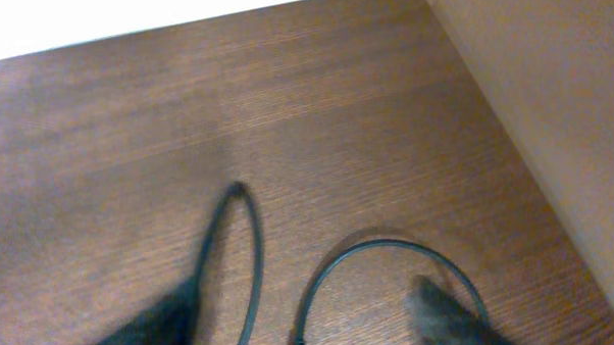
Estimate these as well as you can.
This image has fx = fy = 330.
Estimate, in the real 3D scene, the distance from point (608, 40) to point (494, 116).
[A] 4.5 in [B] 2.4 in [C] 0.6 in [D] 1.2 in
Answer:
[A] 4.5 in
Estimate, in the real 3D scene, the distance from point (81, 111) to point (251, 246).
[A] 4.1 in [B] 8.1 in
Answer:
[B] 8.1 in
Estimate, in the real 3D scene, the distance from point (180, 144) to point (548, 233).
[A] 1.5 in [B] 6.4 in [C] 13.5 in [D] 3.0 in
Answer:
[C] 13.5 in
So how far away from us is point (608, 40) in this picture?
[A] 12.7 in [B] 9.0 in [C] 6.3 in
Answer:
[B] 9.0 in
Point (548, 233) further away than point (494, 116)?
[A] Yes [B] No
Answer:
[B] No
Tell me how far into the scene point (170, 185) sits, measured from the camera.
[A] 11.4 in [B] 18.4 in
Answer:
[A] 11.4 in
